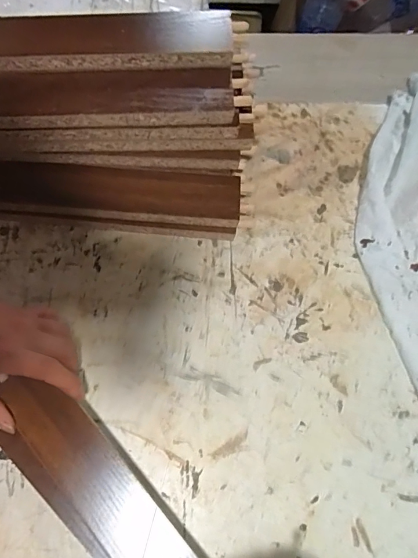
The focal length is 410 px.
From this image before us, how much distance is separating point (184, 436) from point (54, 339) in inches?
5.62

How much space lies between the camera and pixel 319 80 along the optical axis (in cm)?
51.8

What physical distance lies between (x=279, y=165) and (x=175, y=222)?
142 millimetres

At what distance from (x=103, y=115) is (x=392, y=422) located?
0.37 metres

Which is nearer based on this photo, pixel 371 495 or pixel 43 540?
pixel 43 540

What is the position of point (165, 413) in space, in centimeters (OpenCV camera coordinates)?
(-4.2, 12.1, 35.8)

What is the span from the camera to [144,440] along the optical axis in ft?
1.14

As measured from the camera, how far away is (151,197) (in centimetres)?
39.5

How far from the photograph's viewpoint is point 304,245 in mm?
430

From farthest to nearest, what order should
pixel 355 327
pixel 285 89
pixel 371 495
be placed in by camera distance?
pixel 285 89 > pixel 355 327 > pixel 371 495

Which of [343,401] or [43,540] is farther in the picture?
[343,401]

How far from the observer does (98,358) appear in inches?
14.57

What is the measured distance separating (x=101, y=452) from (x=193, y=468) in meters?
0.08

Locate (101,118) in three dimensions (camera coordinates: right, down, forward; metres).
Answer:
(-0.100, -0.145, 0.358)

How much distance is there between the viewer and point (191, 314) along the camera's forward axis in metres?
0.39

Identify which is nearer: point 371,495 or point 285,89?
point 371,495

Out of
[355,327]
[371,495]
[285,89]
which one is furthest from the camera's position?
[285,89]

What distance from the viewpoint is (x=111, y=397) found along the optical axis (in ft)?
1.17

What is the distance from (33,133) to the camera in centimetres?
36.4

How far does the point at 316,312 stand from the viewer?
1.339 ft

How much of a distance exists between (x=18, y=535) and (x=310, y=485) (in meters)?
0.25

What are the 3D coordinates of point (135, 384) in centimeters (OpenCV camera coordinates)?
(-7.0, 9.7, 36.4)

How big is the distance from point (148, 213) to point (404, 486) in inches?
12.84
